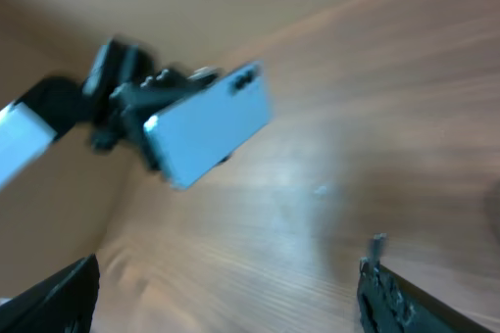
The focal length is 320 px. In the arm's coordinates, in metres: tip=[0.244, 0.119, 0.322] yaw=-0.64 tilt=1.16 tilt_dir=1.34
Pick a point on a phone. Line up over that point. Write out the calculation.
Phone: pixel (200, 128)
Spot straight below the gripper: below the picture
Offset right in the picture ≈ -0.107 m
Offset up in the picture ≈ 0.155 m
Picture right, in the arm's axes = (cos(yaw), sin(yaw)) = (cos(-0.64), sin(-0.64)) = (0.802, -0.597)
Picture up, in the arm's axes = (-sin(yaw), cos(yaw)) = (0.597, 0.802)
Move = offset right × picture right + offset up × picture up = -0.107 × (0.802, -0.597) + 0.155 × (0.597, 0.802) = (0.007, 0.188) m
Goal = tip + move = (0.244, 0.119) + (0.007, 0.188) = (0.251, 0.307) m
Distance to move = √(0.007² + 0.188²) = 0.188 m
Already lined up (within 0.02 m)? 0.188 ≥ 0.02, so no
